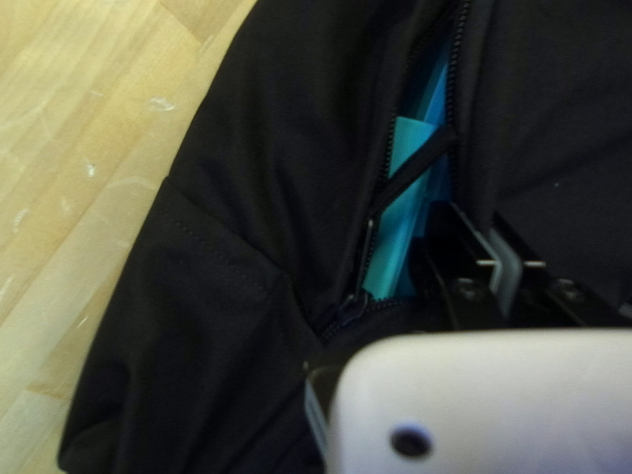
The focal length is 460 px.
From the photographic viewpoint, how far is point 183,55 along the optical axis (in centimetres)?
20.5

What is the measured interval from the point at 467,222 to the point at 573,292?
0.039m

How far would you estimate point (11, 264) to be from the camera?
19.3 centimetres

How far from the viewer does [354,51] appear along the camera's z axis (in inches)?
7.16

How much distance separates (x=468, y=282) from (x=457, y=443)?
0.063 m

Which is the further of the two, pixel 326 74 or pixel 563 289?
pixel 326 74

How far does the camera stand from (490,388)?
0.263ft

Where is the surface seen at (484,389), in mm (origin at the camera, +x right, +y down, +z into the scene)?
(28, 26, 80)

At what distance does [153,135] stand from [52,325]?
0.105 meters

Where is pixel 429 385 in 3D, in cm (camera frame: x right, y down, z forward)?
(1.9, 2.6, 8.2)

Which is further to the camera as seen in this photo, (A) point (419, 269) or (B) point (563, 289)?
(A) point (419, 269)

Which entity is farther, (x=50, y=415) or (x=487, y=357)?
(x=50, y=415)

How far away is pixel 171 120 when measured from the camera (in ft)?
0.699

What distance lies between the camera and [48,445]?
0.237 metres

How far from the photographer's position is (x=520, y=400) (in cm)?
7.7

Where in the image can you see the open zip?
[451,88]

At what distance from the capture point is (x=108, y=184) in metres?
0.206
